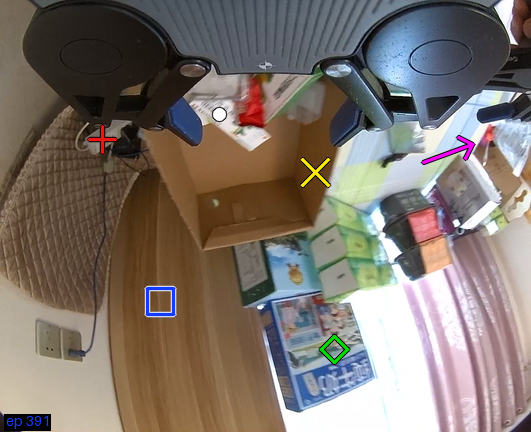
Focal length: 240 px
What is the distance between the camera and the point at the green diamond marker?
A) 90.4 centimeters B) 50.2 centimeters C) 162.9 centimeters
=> B) 50.2 centimeters
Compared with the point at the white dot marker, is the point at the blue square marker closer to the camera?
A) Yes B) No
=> B) No
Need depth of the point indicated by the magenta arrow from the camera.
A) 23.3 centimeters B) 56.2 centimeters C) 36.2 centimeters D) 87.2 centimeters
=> B) 56.2 centimeters
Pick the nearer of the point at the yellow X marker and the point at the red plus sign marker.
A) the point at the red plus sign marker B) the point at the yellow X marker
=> B) the point at the yellow X marker
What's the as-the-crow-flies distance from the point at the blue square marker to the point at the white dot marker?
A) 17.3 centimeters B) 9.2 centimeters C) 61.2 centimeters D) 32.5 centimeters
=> C) 61.2 centimeters
